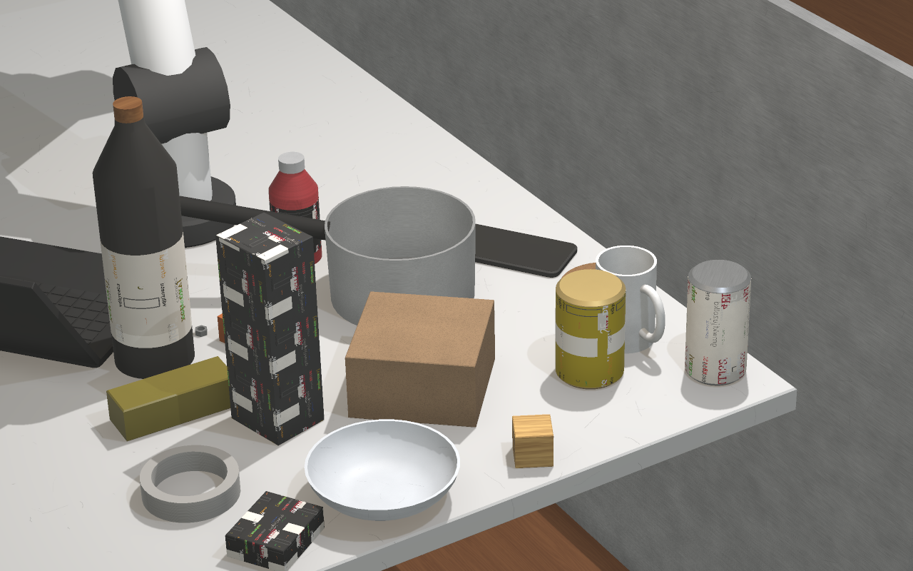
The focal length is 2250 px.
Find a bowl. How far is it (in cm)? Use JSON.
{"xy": [382, 469], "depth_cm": 227.5}
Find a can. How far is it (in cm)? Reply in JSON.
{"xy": [590, 328], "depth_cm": 235.5}
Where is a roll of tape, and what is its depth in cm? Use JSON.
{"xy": [194, 503], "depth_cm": 220.1}
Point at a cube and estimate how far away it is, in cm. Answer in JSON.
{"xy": [533, 441], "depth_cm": 226.1}
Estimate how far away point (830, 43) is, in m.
2.468
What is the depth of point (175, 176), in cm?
234.7
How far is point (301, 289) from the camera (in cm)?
226.1
